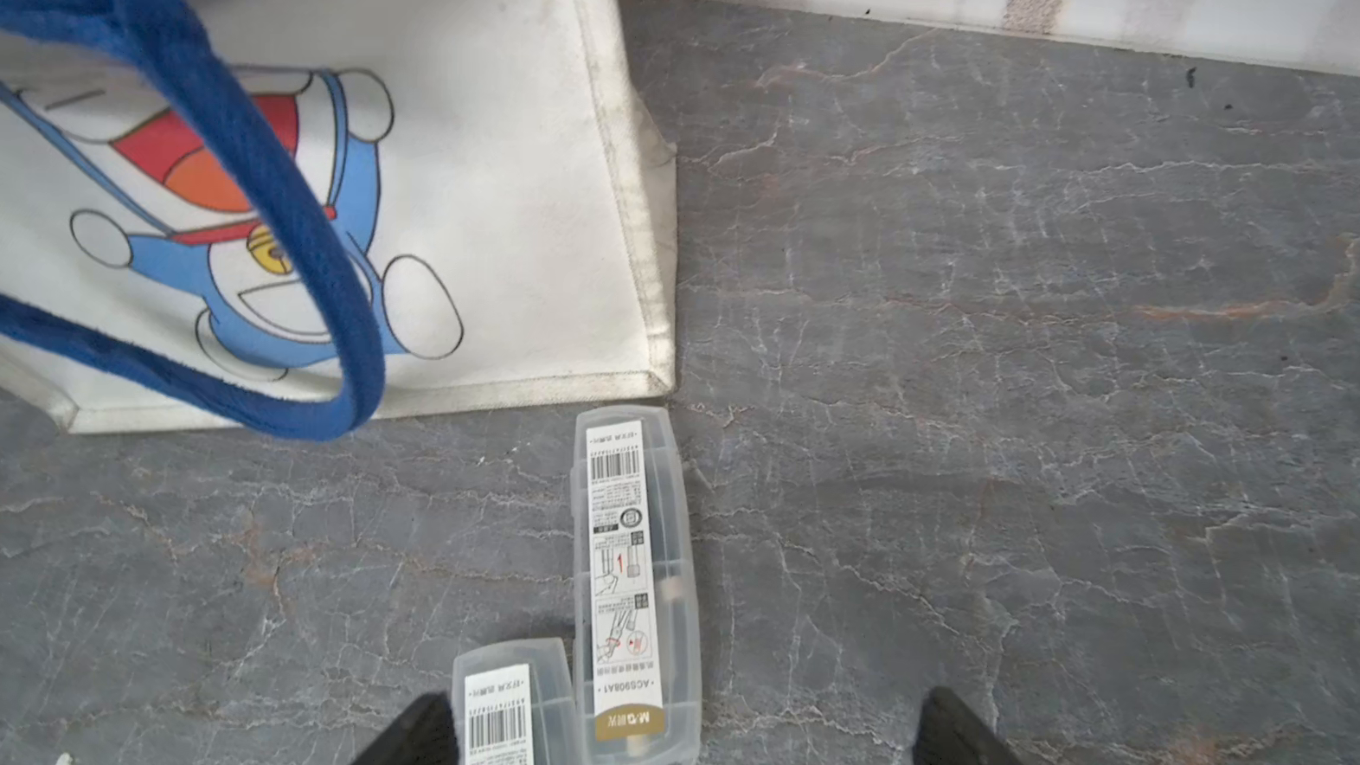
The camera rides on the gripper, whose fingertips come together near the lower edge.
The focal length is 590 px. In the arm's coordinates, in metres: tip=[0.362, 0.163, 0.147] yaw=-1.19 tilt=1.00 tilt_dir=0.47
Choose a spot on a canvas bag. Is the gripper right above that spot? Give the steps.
Canvas bag: at (190, 236)
Where the gripper would land: (728, 756)
Offset right in the picture ≈ -0.199 m
Offset up in the picture ≈ 0.163 m
Picture right, in the arm's axes = (cos(yaw), sin(yaw)) = (cos(-1.19), sin(-1.19)) = (0.372, -0.928)
Picture up, in the arm's axes = (-sin(yaw), cos(yaw)) = (0.928, 0.372)
Move = offset right × picture right + offset up × picture up = -0.199 × (0.372, -0.928) + 0.163 × (0.928, 0.372) = (0.077, 0.245) m
New position = tip + move = (0.362, 0.163) + (0.077, 0.245) = (0.439, 0.408) m
Distance to move = √(0.077² + 0.245²) = 0.257 m
Lined up (within 0.02 m)? 0.257 ≥ 0.02, so no
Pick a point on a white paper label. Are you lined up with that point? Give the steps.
White paper label: at (618, 492)
Where the gripper would land: (728, 756)
Offset right in the picture ≈ -0.040 m
Offset up in the picture ≈ 0.088 m
Picture right, in the arm's axes = (cos(yaw), sin(yaw)) = (cos(-1.19), sin(-1.19)) = (0.372, -0.928)
Picture up, in the arm's axes = (-sin(yaw), cos(yaw)) = (0.928, 0.372)
Move = offset right × picture right + offset up × picture up = -0.040 × (0.372, -0.928) + 0.088 × (0.928, 0.372) = (0.067, 0.070) m
New position = tip + move = (0.362, 0.163) + (0.067, 0.070) = (0.429, 0.233) m
Distance to move = √(0.067² + 0.070²) = 0.097 m
Lined up (within 0.02 m)? 0.097 ≥ 0.02, so no
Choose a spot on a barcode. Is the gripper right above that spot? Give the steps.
Barcode: at (497, 727)
Where the gripper would land: (728, 756)
Offset right in the picture ≈ -0.083 m
Offset up in the picture ≈ 0.008 m
Picture right, in the arm's axes = (cos(yaw), sin(yaw)) = (cos(-1.19), sin(-1.19)) = (0.372, -0.928)
Picture up, in the arm's axes = (-sin(yaw), cos(yaw)) = (0.928, 0.372)
Move = offset right × picture right + offset up × picture up = -0.083 × (0.372, -0.928) + 0.008 × (0.928, 0.372) = (-0.023, 0.080) m
New position = tip + move = (0.362, 0.163) + (-0.023, 0.080) = (0.339, 0.243) m
Distance to move = √((-0.023)² + 0.080²) = 0.083 m
Lined up (within 0.02 m)? 0.083 ≥ 0.02, so no
